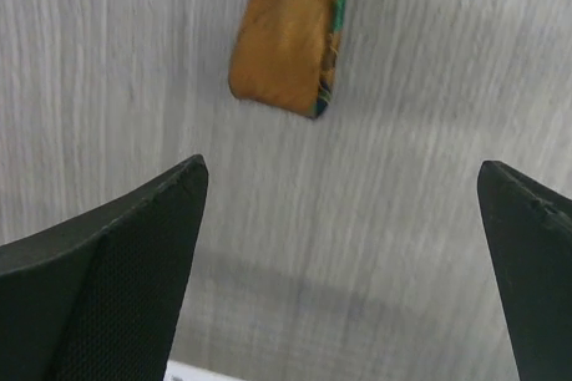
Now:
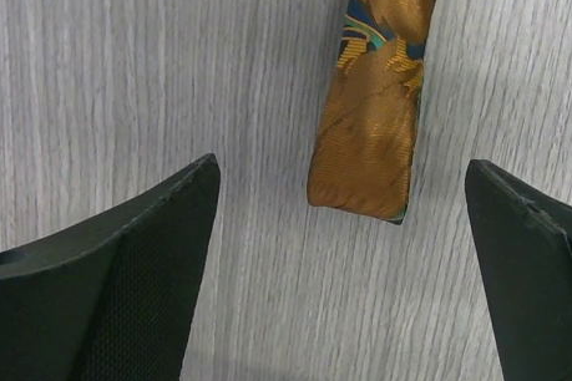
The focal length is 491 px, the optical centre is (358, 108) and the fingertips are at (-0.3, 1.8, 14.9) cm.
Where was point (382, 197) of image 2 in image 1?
[295, 92]
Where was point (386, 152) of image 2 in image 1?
[301, 50]
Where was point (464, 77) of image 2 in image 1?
out of view
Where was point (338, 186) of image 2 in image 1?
[255, 79]
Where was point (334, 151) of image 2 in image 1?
[251, 46]
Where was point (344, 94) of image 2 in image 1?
out of view
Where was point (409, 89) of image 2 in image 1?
out of view
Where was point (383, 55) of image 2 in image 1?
out of view
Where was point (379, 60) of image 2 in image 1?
out of view
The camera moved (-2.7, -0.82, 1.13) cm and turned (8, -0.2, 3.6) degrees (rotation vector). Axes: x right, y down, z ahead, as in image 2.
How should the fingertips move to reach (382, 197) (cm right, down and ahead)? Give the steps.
Match in image 1: (295, 92)
Lens distortion: small
Without the rotation = (295, 92) rotated by (-8, 0.2, -3.6) degrees = (298, 165)
Parallax in x = 298 - 382 = -84 px
Pixels from centre = 298 - 358 = -60 px
Depth = (focal length * move right - pixels from centre * move ahead) / parallax = (491 * (-2.7) - (-60) * 1.13) / (-84) = (-1325.7 - (-67.8)) / (-84) = -1257.9 / (-84) = 15.0 cm
Right of the camera = (x - centre x) * depth / focal length = (382 - 358) * 15.0 / 491 = 0.7 cm
Down from the camera = (y - centre y) * depth / focal length = (197 - 108) * 15.0 / 491 = 2.7 cm
From the fingertips = (right, down, depth) - fingertips = (0.7, 2.7, 15.0) - (-0.3, 1.8, 14.9) = (1.0, 0.9, 0.1) cm
Between the fingers? yes
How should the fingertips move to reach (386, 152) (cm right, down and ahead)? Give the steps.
Match in image 1: (301, 50)
Lens distortion: small
Without the rotation = (301, 50) rotated by (-8, 0.2, -3.6) degrees = (302, 122)
Parallax in x = 302 - 386 = -84 px
Pixels from centre = 302 - 358 = -56 px
Depth = (focal length * move right - pixels from centre * move ahead) / parallax = (491 * (-2.7) - (-56) * 1.13) / (-84) = (-1325.7 - (-63.28)) / (-84) = -1262.42 / (-84) = 15.0 cm
Right of the camera = (x - centre x) * depth / focal length = (386 - 358) * 15.0 / 491 = 0.9 cm
Down from the camera = (y - centre y) * depth / focal length = (152 - 108) * 15.0 / 491 = 1.3 cm
From the fingertips = (right, down, depth) - fingertips = (0.9, 1.3, 15.0) - (-0.3, 1.8, 14.9) = (1.2, -0.5, 0.1) cm
Between the fingers? yes
